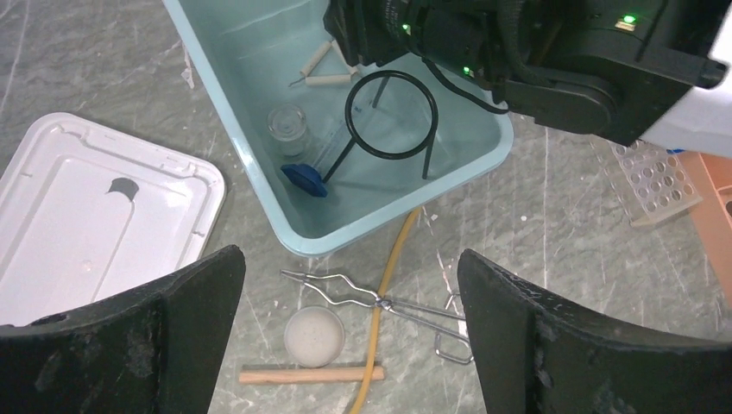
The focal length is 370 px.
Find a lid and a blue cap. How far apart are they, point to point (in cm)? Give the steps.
Lid: pixel (110, 198), depth ≈ 40.6 cm
Blue cap: pixel (303, 176), depth ≈ 38.8 cm
Offset in the image plane ≈ 21.7 cm
Depth offset = 40.6 - 38.8 = 1.8 cm
Total distance = √(offset in the image plane² + depth offset²) = √(21.7² + 1.8²) = 21.8 cm
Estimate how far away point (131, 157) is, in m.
0.414
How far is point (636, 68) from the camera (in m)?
0.167
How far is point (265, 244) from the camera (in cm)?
41.8
